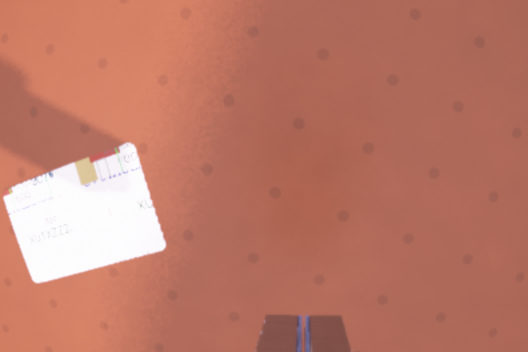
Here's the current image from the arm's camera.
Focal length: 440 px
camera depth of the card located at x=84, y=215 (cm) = 20.3
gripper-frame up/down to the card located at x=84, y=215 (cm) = up by 2.3
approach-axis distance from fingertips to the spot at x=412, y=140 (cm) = 7.8
